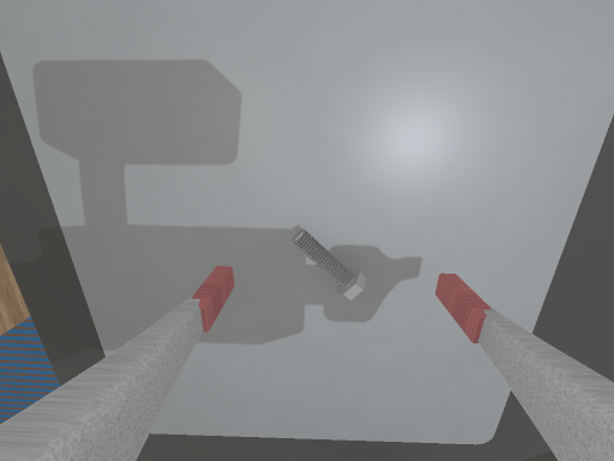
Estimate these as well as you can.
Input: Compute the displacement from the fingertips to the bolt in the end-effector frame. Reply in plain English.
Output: 0.0 inches to the left, 0.1 inches up and 0.4 inches forward from the fingertips.
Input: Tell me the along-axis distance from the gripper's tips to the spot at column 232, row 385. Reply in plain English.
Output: 0.9 inches more.
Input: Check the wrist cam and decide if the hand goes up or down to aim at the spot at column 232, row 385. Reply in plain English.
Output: Shift down, then it points at the spot at column 232, row 385.
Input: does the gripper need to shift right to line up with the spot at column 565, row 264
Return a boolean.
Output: True
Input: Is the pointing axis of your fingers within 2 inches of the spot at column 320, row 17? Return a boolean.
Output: False
